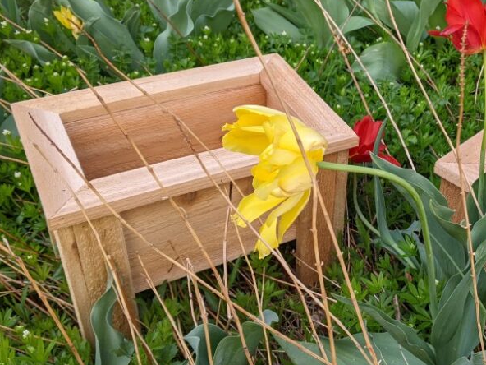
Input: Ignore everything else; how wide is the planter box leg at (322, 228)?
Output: About 4.7 centimetres
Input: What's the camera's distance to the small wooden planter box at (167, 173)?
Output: About 108.8 centimetres
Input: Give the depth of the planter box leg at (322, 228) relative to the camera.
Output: About 120.5 centimetres
